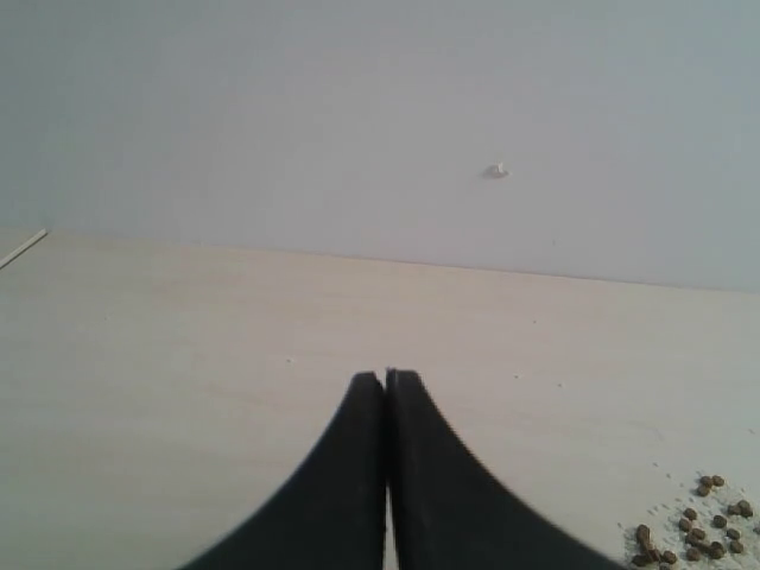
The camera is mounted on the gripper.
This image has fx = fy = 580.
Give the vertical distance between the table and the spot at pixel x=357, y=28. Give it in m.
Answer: 0.270
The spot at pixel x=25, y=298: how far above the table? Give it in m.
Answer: 0.000
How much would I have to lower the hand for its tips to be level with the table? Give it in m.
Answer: 0.224
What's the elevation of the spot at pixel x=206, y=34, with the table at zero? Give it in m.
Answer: 0.250
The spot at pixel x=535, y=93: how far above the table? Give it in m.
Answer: 0.221
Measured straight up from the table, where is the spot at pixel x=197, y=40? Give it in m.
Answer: 0.243
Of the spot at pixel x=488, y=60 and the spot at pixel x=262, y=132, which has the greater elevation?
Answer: spot at pixel x=488, y=60
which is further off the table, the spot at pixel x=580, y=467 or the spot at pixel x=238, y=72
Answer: spot at pixel x=238, y=72
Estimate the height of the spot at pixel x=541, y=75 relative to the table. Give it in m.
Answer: 0.240
